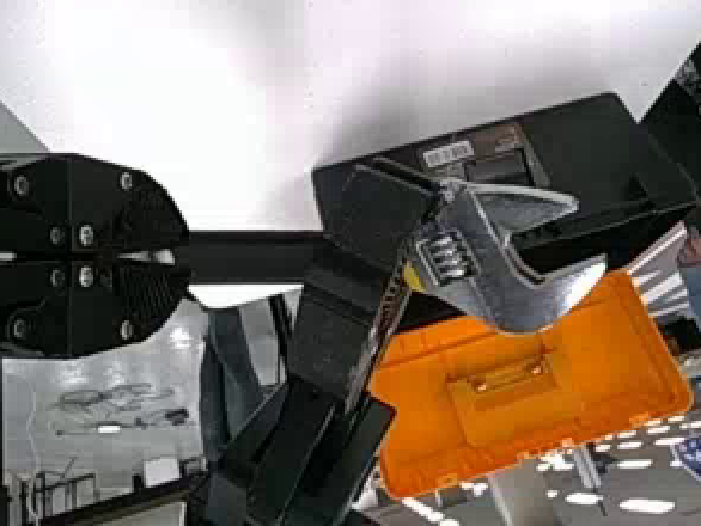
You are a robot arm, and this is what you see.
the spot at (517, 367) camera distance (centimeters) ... 63
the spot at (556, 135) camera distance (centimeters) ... 51
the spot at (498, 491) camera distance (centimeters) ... 717
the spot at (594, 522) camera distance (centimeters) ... 645
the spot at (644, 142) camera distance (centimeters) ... 50
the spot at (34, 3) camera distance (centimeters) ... 29
